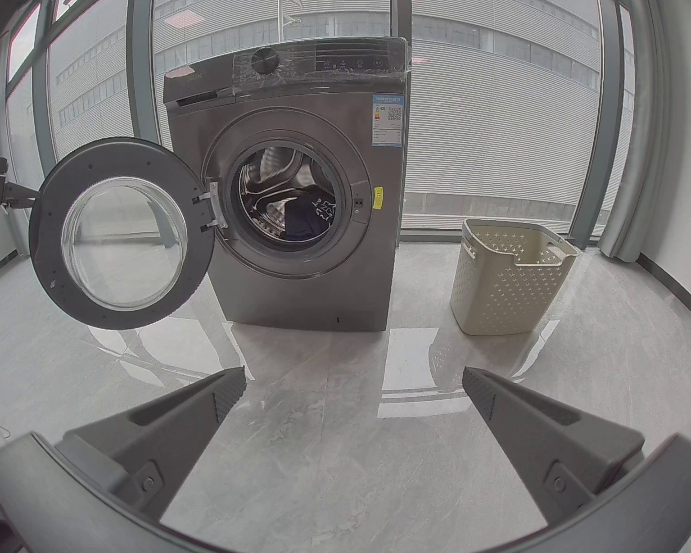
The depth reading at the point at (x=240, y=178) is 548mm.
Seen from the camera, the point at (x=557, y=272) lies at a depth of 581mm.
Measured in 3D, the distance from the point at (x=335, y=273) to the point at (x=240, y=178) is 366mm.
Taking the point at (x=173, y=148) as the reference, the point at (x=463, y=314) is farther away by 301mm.
